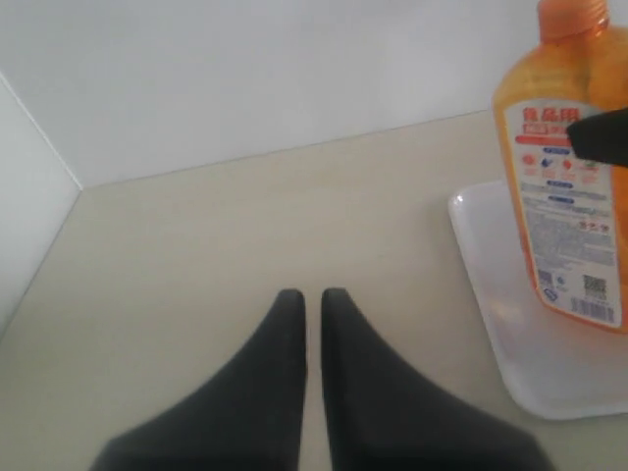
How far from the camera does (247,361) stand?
0.258 feet

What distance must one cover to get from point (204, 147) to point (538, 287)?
1.528 ft

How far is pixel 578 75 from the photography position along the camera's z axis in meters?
0.285

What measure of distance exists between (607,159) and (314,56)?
0.389 m

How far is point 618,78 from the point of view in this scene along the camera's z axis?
27.3cm

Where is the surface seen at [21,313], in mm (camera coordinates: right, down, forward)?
(-341, 117, 572)

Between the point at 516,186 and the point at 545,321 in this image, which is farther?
the point at 545,321

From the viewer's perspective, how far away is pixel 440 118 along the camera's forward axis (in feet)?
2.178

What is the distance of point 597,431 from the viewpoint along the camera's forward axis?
13.96 inches

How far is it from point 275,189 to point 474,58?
0.982ft

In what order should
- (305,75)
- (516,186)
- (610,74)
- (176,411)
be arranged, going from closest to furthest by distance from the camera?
(176,411)
(610,74)
(516,186)
(305,75)

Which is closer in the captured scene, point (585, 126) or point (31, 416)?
point (585, 126)

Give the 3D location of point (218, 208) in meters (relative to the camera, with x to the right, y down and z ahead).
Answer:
(-0.123, -0.006, 0.632)

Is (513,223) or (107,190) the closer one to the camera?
(513,223)

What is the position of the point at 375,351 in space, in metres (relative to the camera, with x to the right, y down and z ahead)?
(0.011, 0.024, 0.083)

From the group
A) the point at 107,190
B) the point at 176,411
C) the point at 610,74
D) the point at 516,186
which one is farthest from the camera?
the point at 107,190

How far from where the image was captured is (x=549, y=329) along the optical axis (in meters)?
0.421

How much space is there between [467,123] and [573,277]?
33.3 centimetres

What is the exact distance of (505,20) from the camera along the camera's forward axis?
1.869ft

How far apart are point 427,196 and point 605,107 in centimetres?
29.4

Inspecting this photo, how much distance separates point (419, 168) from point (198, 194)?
29.7 centimetres

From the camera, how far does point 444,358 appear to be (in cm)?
41.9

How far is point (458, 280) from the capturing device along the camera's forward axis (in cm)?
47.4
